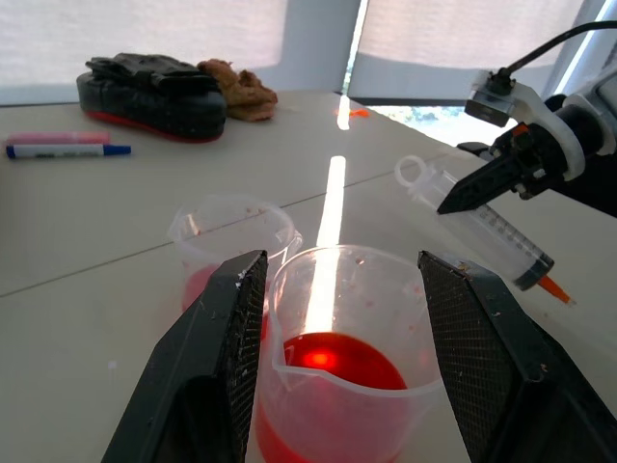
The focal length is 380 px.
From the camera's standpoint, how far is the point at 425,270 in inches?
4.03

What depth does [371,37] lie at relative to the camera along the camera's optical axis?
116.0cm

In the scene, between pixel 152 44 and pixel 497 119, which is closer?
pixel 497 119

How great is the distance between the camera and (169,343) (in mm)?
64

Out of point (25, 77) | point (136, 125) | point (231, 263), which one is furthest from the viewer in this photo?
point (25, 77)

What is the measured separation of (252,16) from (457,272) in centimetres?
98.5

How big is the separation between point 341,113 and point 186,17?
0.391 meters

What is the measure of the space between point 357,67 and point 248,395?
4.147ft

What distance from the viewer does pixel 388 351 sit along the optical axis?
23.7 cm

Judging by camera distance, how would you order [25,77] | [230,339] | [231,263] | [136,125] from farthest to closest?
[25,77], [136,125], [231,263], [230,339]

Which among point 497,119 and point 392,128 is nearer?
point 497,119

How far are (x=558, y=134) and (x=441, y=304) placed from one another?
0.259 metres

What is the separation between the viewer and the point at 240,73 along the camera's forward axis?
0.750 meters

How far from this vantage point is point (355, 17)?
3.596 feet

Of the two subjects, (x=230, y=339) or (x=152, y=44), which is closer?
(x=230, y=339)

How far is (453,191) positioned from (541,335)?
0.264 meters

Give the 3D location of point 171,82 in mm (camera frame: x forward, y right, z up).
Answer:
(518, -187, 207)

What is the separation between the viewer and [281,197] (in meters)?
0.471

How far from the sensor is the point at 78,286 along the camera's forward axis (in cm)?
29.3

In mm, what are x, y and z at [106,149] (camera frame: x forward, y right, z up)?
(478, -254, 105)

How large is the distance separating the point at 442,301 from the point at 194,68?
0.616 meters

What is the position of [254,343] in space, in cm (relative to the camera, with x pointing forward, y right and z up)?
(8.0, -1.1, -2.3)

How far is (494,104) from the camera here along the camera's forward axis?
0.291 m
